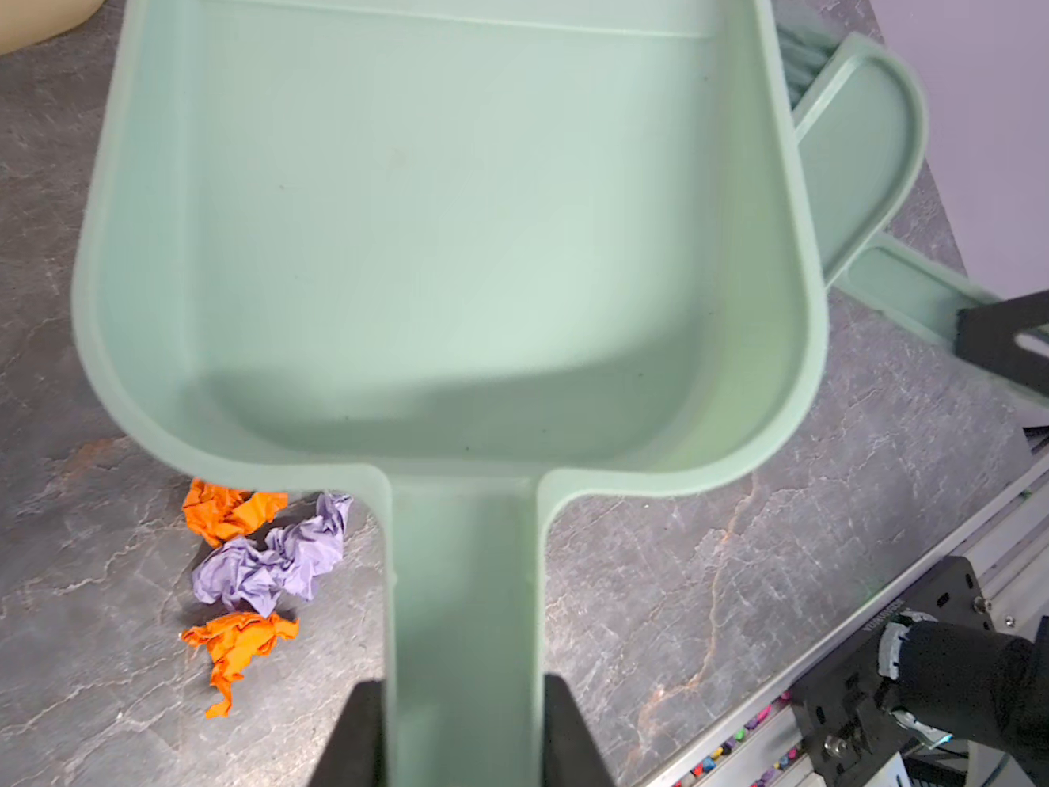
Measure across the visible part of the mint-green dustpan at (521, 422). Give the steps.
True size ≈ 11.7 cm
Edges: (107, 412), (795, 429)
Size in pixels = sqrt((795 - 107)^2 + (429 - 412)^2) = 688 px
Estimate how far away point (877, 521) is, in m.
0.382
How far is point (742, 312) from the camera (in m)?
0.119
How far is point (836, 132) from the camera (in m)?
0.202
